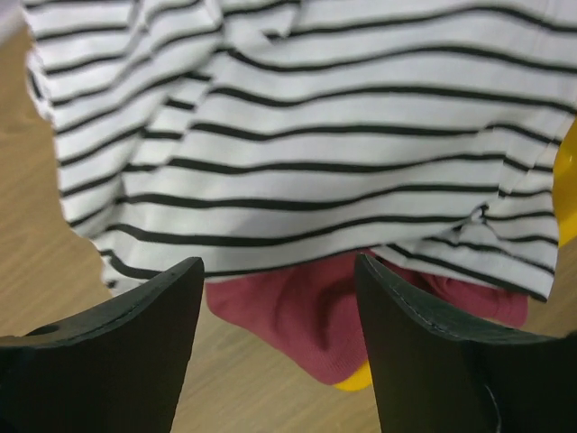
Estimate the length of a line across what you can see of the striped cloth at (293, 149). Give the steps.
Real size ≈ 30.3 cm
Opposite edges: (56, 149), (556, 149)
Apparent size = 556 - 56 = 500 px
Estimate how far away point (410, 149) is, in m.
0.189
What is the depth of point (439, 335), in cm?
6.8
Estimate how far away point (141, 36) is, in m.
0.198
